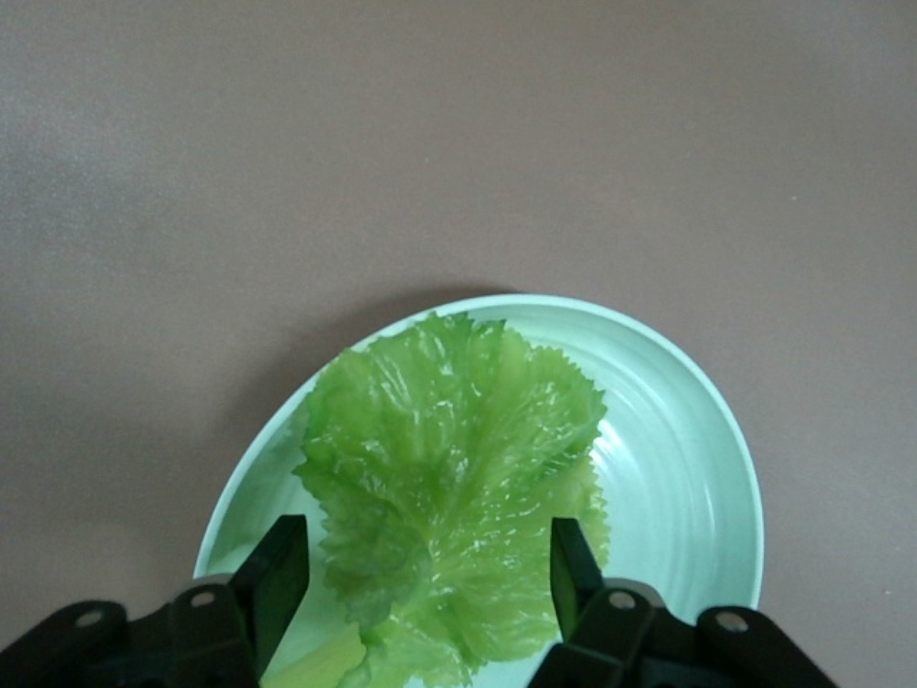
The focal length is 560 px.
1. Which way must the lettuce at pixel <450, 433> move to reach the plate at pixel <669, 450>, left or right?
A: left
B: right
B
2. Which vertical direction, in this photo, should the gripper move to close the distance between itself and the plate at pixel <669, 450>?
A: down
B: up
B
3. To avoid the lettuce, does the gripper need to move down or up in the image?
A: down
B: up
A
